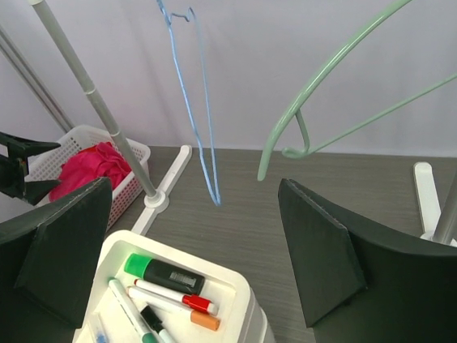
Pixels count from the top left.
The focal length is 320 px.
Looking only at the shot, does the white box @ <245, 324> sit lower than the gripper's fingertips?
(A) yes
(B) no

A

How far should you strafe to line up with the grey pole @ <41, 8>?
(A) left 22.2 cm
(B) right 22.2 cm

A

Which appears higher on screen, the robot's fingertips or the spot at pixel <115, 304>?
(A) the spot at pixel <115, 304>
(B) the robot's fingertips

B

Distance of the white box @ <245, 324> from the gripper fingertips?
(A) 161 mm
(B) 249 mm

B

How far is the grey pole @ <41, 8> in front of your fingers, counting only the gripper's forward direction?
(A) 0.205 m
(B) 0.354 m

B

